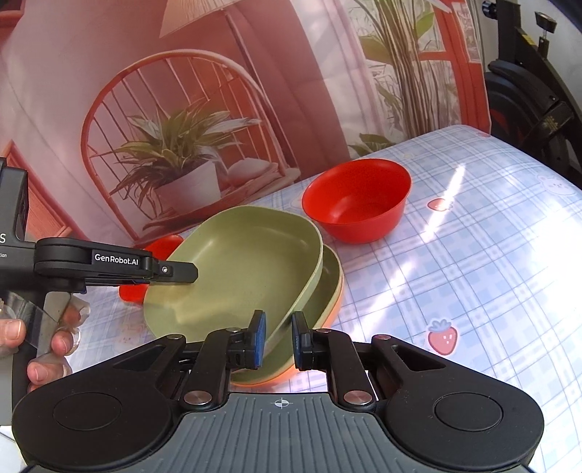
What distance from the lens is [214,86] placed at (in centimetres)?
40.6

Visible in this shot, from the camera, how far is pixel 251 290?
0.643ft

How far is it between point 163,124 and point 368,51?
40.9 cm

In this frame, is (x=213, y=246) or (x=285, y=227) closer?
(x=285, y=227)

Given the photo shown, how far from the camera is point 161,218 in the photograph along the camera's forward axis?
1.888 ft

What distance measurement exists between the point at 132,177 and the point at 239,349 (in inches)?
21.19

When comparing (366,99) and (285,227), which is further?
(366,99)

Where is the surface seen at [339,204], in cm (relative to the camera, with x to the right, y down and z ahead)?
(7.1, -5.9, 31.5)

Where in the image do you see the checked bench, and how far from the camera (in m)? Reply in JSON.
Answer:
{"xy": [473, 273], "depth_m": 0.197}

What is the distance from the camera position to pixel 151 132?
0.443 meters

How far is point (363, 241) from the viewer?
0.852 ft

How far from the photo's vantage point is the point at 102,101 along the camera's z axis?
0.376 meters

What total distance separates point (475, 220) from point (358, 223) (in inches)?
5.41

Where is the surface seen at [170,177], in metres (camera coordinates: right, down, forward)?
(-0.222, -0.157, 0.508)

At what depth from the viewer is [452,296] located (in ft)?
0.637

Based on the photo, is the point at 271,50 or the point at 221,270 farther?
the point at 271,50

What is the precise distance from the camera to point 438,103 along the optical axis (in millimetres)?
435

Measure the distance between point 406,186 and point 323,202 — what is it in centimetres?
9.7
